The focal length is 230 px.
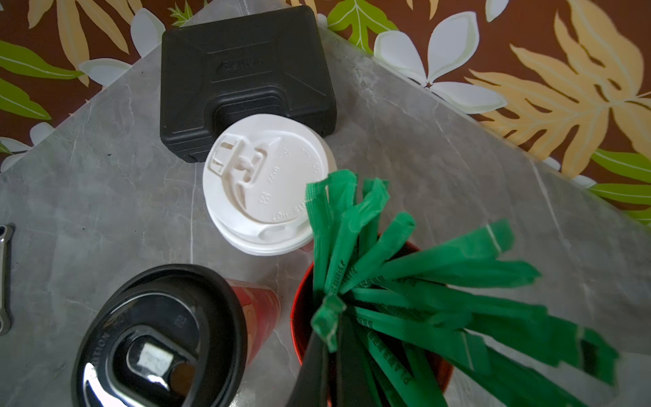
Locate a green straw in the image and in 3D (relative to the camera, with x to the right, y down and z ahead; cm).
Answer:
[327, 316], at (0.1, 4.0, 8.6)

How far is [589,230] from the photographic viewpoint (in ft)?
1.008

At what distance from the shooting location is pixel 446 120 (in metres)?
0.358

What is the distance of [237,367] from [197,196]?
0.878 feet

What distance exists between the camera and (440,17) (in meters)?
0.310

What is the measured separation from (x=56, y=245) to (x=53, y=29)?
1.012 feet

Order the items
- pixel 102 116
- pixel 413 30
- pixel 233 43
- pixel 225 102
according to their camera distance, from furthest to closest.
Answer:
1. pixel 102 116
2. pixel 413 30
3. pixel 233 43
4. pixel 225 102

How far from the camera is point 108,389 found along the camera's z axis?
0.110 meters

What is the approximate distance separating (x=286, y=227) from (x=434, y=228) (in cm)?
25.0

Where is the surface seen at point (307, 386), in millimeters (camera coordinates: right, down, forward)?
(-5, 48, 64)

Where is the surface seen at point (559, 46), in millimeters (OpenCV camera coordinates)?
(264, -163, 255)

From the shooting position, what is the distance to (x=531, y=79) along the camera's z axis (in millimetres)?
294

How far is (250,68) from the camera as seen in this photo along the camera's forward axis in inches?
12.28

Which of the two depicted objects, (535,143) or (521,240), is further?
(535,143)

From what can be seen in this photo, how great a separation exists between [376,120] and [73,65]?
1.715 ft

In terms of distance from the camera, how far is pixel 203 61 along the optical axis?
0.318 m

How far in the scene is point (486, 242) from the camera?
0.098 m

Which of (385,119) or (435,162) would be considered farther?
(385,119)
